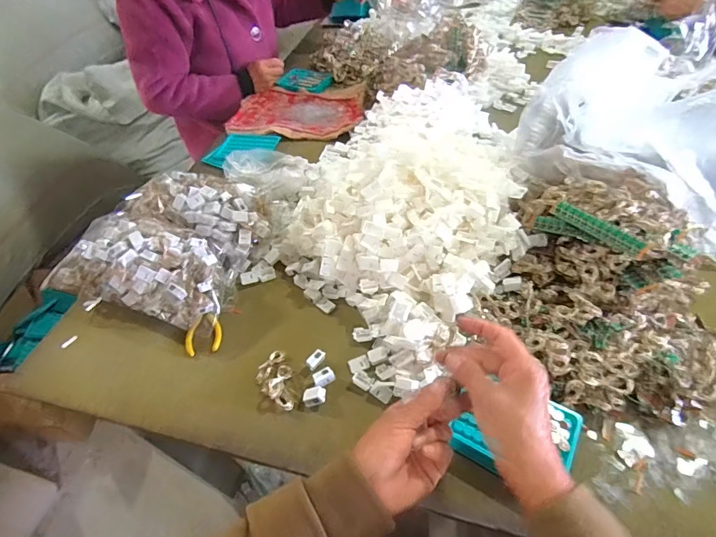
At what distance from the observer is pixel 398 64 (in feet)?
3.057

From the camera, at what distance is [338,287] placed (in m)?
0.639

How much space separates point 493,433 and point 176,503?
3.590 feet

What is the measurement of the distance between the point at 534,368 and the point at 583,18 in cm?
126.9

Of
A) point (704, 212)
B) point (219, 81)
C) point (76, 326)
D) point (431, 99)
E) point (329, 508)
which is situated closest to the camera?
point (329, 508)

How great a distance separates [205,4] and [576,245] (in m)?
0.938

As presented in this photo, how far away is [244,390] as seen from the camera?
54.8 centimetres

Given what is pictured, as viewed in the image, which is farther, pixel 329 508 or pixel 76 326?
pixel 76 326

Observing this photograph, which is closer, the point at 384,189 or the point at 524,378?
the point at 524,378

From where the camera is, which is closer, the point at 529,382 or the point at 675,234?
the point at 529,382

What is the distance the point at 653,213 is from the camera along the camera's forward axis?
52.7 cm

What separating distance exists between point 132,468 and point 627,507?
1.208 metres

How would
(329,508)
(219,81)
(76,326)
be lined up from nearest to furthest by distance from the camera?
(329,508)
(76,326)
(219,81)

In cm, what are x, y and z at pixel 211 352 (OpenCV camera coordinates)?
(-21.2, 12.2, 58.4)

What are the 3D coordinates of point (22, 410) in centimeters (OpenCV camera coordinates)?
(-85.8, 36.4, 103.6)

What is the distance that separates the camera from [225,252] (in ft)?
2.176

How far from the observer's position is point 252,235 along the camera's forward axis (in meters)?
0.677

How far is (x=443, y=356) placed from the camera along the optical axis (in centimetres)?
38.2

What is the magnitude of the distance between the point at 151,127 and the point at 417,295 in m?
1.616

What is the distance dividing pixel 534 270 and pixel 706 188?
234 millimetres

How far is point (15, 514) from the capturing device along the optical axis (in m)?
0.996

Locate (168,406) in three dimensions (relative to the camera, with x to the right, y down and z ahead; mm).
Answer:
(-250, 183, 535)

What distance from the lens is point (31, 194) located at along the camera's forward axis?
1.269m
